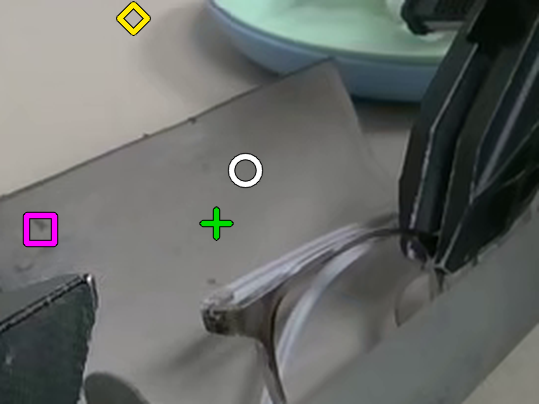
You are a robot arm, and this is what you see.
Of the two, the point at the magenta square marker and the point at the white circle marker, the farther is the point at the white circle marker.
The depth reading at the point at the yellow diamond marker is 420 millimeters.
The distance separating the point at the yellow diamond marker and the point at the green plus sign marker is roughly 222 millimeters.
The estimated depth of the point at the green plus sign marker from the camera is 233 millimeters.
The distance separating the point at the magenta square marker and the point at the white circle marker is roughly 67 millimeters.
